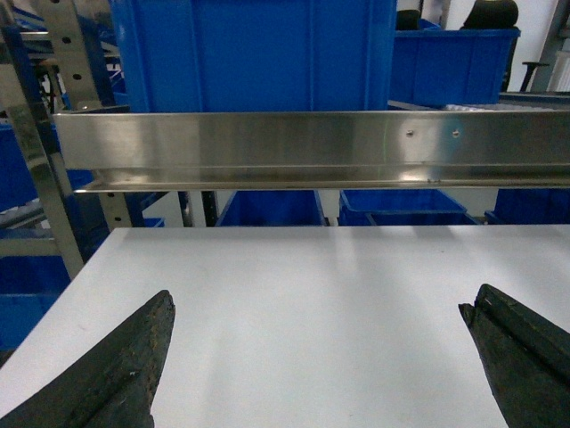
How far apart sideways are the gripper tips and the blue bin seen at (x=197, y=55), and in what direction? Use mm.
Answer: left: 119 millimeters
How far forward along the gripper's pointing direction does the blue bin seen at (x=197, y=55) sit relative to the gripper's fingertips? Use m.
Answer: 0.384 meters
